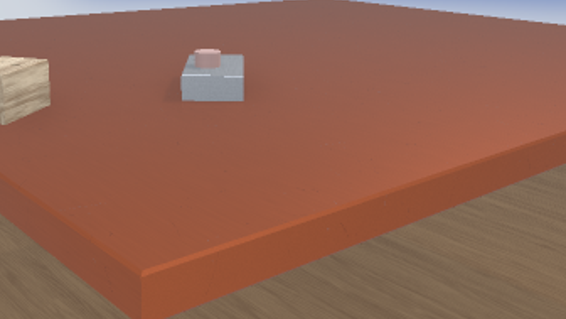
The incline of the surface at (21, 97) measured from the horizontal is 90°.
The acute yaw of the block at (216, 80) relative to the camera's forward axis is 4°.
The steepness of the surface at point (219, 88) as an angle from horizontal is 90°.
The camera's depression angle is 18°.
